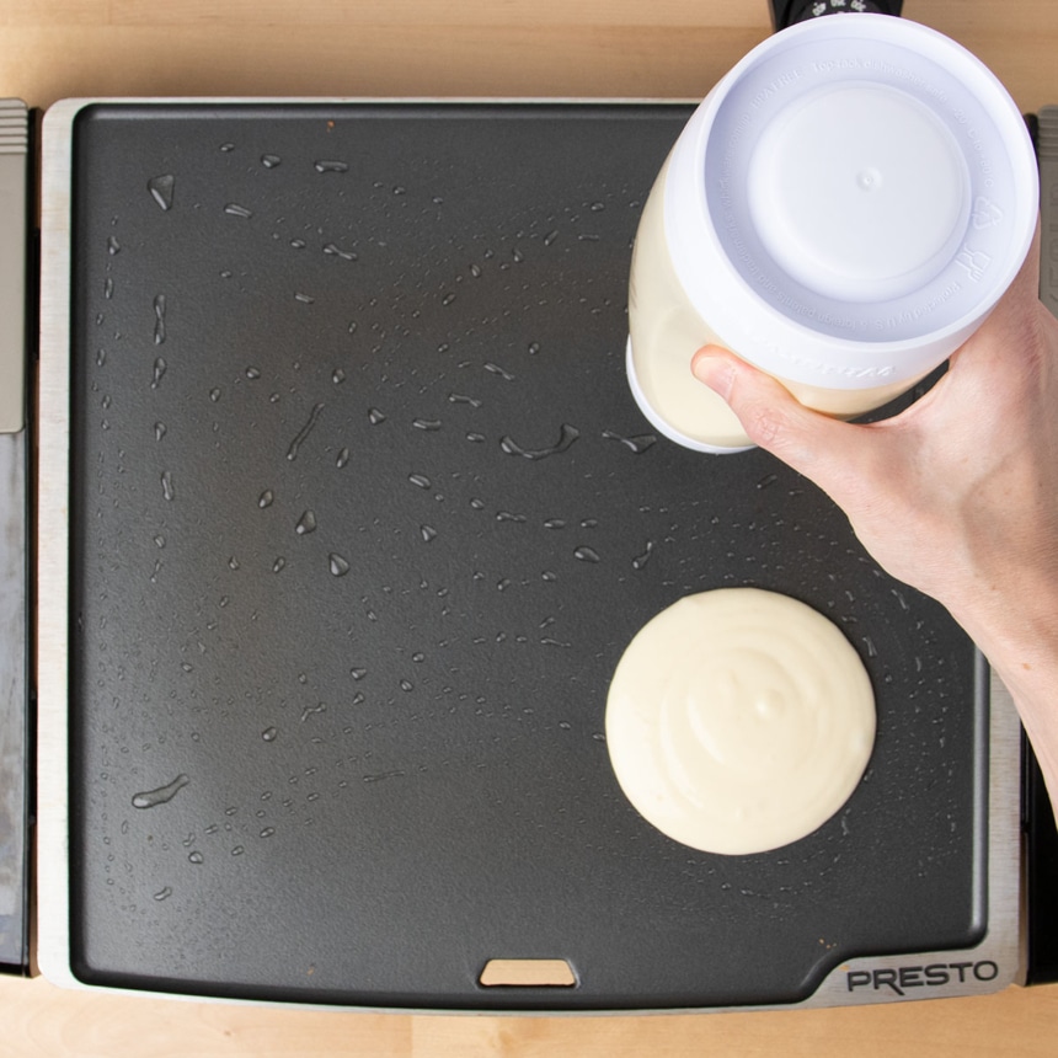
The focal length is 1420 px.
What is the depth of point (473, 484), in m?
0.580
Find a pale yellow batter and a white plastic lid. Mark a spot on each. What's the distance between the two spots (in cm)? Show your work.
Pale yellow batter: at (739, 721), depth ≈ 56.4 cm
White plastic lid: at (850, 202), depth ≈ 40.9 cm
Difference across the image ≈ 17.1 cm
Depth difference = 56.4 − 40.9 = 15.5 cm
Distance = √(difference across the image² + depth difference²) = √(17.1² + 15.5²) = 23.1 cm
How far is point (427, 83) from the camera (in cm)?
60.8
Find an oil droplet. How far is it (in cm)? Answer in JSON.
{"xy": [541, 452], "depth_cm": 57.9}
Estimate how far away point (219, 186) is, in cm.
58.3
